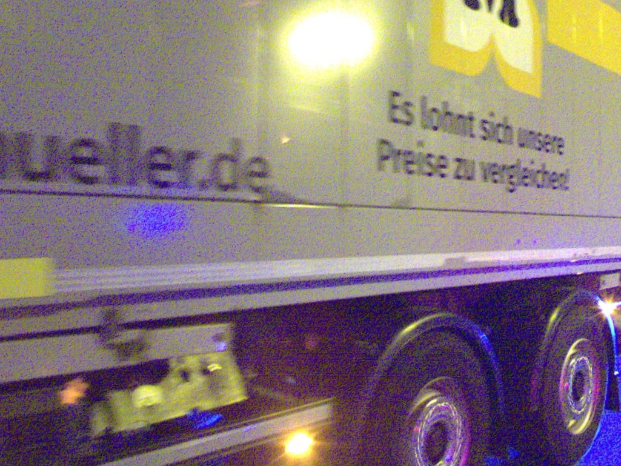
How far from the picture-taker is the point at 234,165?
188 cm

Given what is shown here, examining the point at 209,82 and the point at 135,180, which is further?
the point at 209,82

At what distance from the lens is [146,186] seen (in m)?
1.71

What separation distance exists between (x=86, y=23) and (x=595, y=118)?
3372 millimetres

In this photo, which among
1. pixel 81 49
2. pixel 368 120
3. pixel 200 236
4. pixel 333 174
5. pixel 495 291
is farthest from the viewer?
pixel 495 291

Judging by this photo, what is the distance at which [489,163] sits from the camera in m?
2.89

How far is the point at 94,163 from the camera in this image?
1507 millimetres

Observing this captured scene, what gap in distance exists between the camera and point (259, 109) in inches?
75.5

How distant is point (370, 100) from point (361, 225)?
49 centimetres

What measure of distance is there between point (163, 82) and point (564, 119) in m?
2.71

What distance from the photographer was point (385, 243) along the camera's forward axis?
2.19m

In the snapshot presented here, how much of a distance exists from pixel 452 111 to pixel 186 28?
132cm

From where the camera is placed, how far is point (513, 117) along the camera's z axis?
2966 mm

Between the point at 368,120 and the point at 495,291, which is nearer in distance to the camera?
the point at 368,120

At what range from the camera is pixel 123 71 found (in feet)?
5.01

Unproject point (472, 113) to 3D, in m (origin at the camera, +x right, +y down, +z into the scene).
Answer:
(0.71, -0.51, 2.71)

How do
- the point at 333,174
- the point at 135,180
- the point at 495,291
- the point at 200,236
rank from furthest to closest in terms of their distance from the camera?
the point at 495,291 → the point at 333,174 → the point at 200,236 → the point at 135,180

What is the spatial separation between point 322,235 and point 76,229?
861 millimetres

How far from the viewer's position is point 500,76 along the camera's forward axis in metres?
3.08

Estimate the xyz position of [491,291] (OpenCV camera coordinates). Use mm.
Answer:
(1094, 339, 3748)

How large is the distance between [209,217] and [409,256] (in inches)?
39.3

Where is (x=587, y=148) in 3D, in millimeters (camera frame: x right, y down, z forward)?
(1677, -501, 3770)

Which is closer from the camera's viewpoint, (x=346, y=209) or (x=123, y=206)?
(x=123, y=206)
